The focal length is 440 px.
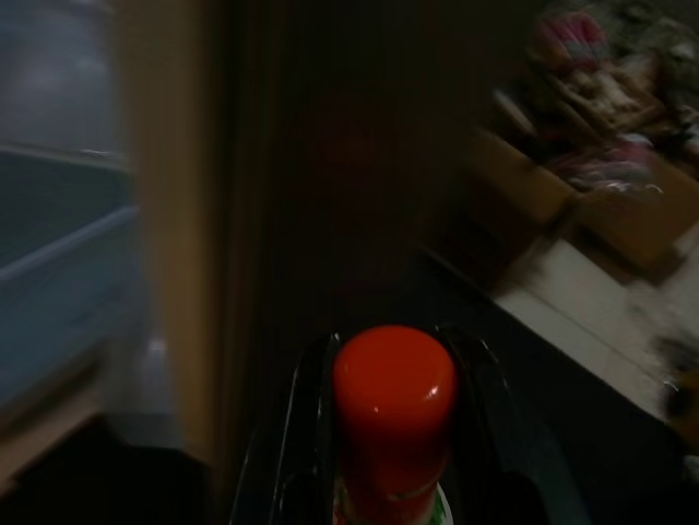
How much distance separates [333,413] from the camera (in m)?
0.08

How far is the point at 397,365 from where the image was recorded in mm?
82

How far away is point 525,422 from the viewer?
69 millimetres

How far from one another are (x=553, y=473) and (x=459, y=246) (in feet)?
2.76

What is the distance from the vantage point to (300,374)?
8.2cm

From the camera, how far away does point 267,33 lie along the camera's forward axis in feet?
0.28

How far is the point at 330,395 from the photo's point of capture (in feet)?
0.26

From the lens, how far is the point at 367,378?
3.12 inches

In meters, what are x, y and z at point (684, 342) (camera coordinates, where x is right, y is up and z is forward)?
(0.704, -0.179, 0.916)

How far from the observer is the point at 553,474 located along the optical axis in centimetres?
6.2

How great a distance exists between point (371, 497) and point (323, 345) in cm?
3.3

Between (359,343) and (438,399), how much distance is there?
1.8cm

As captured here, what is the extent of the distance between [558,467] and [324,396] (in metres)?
0.04

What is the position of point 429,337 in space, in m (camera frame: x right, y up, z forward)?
(0.016, -0.016, 0.088)

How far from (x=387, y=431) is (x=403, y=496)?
0.02 meters

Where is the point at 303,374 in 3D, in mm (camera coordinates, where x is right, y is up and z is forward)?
(-8, -22, 82)

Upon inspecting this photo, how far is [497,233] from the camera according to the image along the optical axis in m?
0.83
